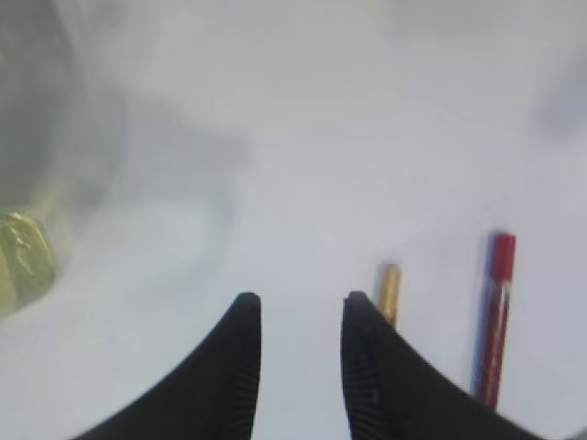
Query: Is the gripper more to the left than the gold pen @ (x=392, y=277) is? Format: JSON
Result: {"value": true}
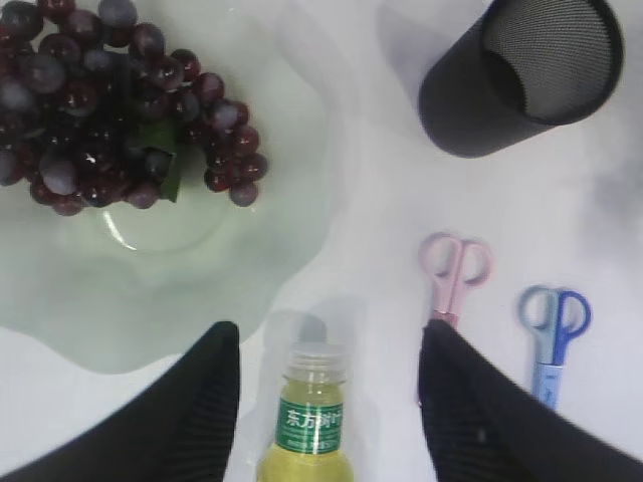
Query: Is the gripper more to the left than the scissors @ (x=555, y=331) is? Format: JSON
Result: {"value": true}
